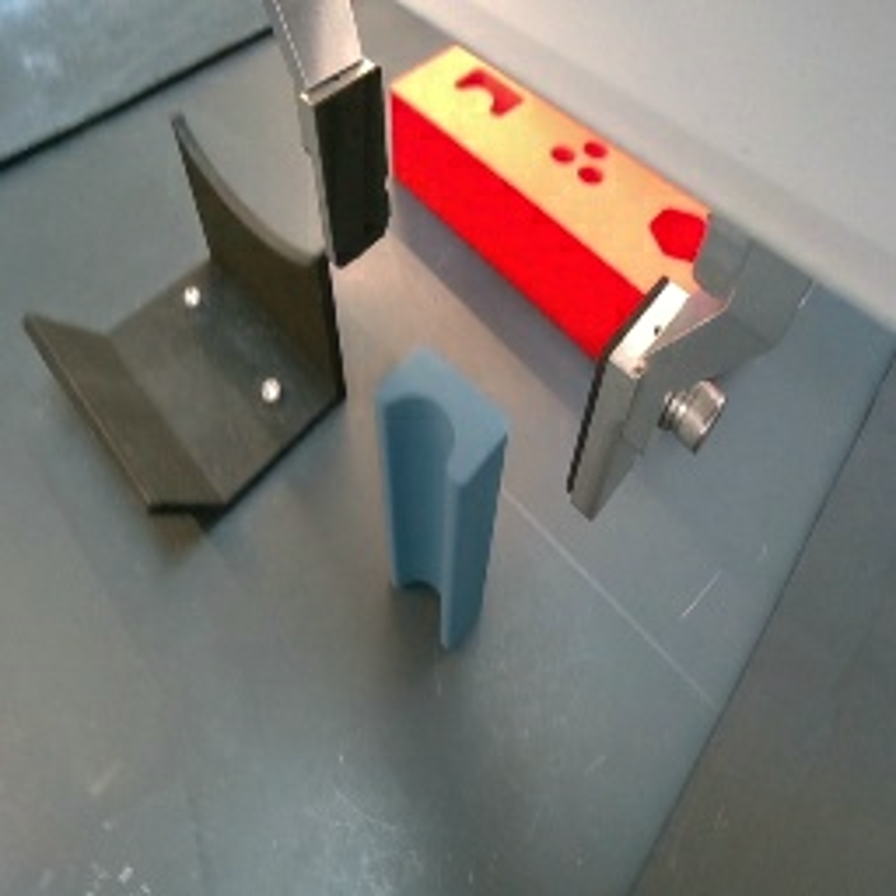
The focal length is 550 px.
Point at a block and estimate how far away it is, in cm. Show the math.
Pixel: (432, 435)
Endpoints: (436, 353), (460, 643)
Apparent size = √((460 − 436)² + (643 − 353)²) = 291 px
True size ≈ 10.4 cm
Distance = focal length × true size / apparent size = 550 × 10.4 / 291 = 19.7 cm
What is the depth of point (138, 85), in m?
0.417
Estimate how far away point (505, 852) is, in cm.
20.2
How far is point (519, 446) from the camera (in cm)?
28.3
